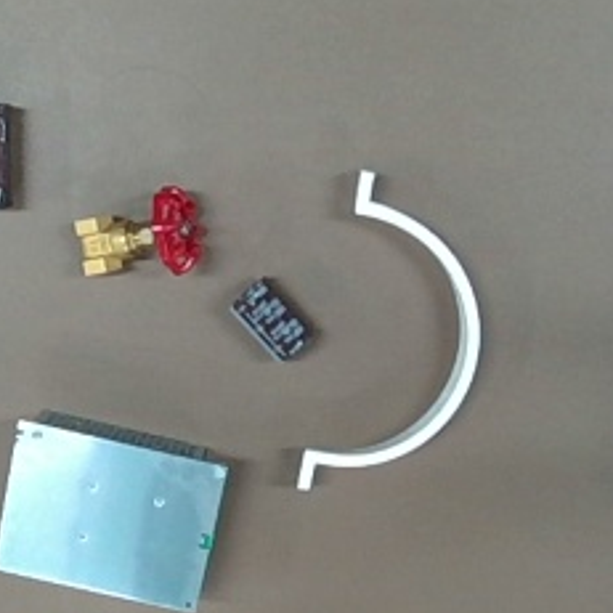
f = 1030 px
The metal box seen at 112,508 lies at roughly 63.2 cm from the camera.
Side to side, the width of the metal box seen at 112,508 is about 12.9 cm.
